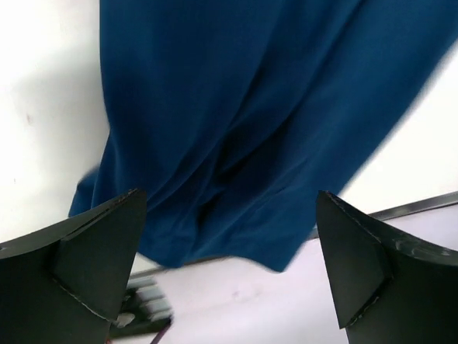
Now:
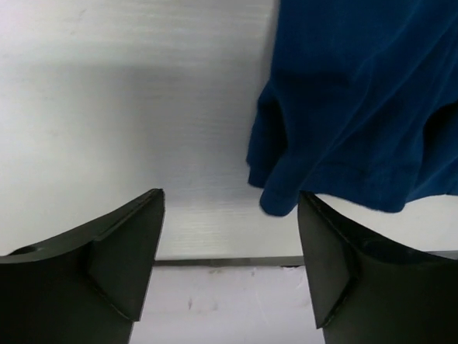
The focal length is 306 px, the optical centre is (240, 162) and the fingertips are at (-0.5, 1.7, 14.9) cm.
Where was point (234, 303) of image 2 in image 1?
[274, 285]
